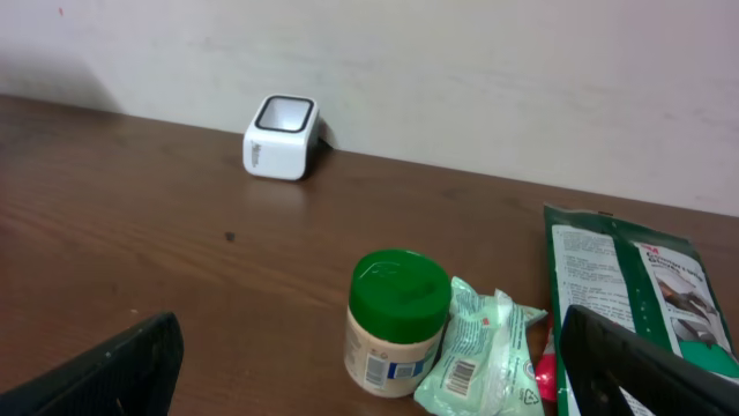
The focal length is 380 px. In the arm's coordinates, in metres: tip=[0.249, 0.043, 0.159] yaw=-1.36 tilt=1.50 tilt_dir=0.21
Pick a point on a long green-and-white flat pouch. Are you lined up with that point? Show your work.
Long green-and-white flat pouch: pixel (629, 290)
Where the gripper would land, going straight down: below the picture
Error right in the picture ≈ 0.213 m
Error up in the picture ≈ 0.161 m
Picture right, in the arm's axes = (cos(yaw), sin(yaw)) = (cos(-1.36), sin(-1.36)) = (0.209, -0.978)
Picture up, in the arm's axes = (-sin(yaw), cos(yaw)) = (0.978, 0.209)
Move = error right × picture right + error up × picture up = 0.213 × (0.209, -0.978) + 0.161 × (0.978, 0.209) = (0.202, -0.175) m
New position = tip + move = (0.249, 0.043) + (0.202, -0.175) = (0.451, -0.132) m
Distance to move = √(0.202² + (-0.175)²) = 0.267 m
Lined up (within 0.02 m)? 0.267 ≥ 0.02, so no
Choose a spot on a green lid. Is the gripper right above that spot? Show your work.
Green lid: pixel (395, 324)
Where the gripper would land, going straight down: below the picture
Error right in the picture ≈ 0.022 m
Error up in the picture ≈ 0.092 m
Picture right, in the arm's axes = (cos(yaw), sin(yaw)) = (cos(-1.36), sin(-1.36)) = (0.209, -0.978)
Picture up, in the arm's axes = (-sin(yaw), cos(yaw)) = (0.978, 0.209)
Move = error right × picture right + error up × picture up = 0.022 × (0.209, -0.978) + 0.092 × (0.978, 0.209) = (0.095, -0.002) m
New position = tip + move = (0.249, 0.043) + (0.095, -0.002) = (0.344, 0.041) m
Distance to move = √(0.095² + (-0.002)²) = 0.095 m
Lined up (within 0.02 m)? 0.095 ≥ 0.02, so no
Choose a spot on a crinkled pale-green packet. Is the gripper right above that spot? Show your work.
Crinkled pale-green packet: pixel (473, 364)
Where the gripper would land, going straight down: below the picture
Error right in the picture ≈ 0.081 m
Error up in the picture ≈ 0.108 m
Picture right, in the arm's axes = (cos(yaw), sin(yaw)) = (cos(-1.36), sin(-1.36)) = (0.209, -0.978)
Picture up, in the arm's axes = (-sin(yaw), cos(yaw)) = (0.978, 0.209)
Move = error right × picture right + error up × picture up = 0.081 × (0.209, -0.978) + 0.108 × (0.978, 0.209) = (0.123, -0.057) m
New position = tip + move = (0.249, 0.043) + (0.123, -0.057) = (0.372, -0.014) m
Distance to move = √(0.123² + (-0.057)²) = 0.136 m
Lined up (within 0.02 m)? 0.136 ≥ 0.02, so no
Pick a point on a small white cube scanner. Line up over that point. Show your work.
Small white cube scanner: pixel (280, 138)
Where the gripper would land, going straight down: below the picture
Error right in the picture ≈ -0.114 m
Error up in the picture ≈ 0.418 m
Picture right, in the arm's axes = (cos(yaw), sin(yaw)) = (cos(-1.36), sin(-1.36)) = (0.209, -0.978)
Picture up, in the arm's axes = (-sin(yaw), cos(yaw)) = (0.978, 0.209)
Move = error right × picture right + error up × picture up = -0.114 × (0.209, -0.978) + 0.418 × (0.978, 0.209) = (0.385, 0.199) m
New position = tip + move = (0.249, 0.043) + (0.385, 0.199) = (0.634, 0.242) m
Distance to move = √(0.385² + 0.199²) = 0.433 m
Lined up to begin with (within 0.02 m)? 0.433 ≥ 0.02, so no
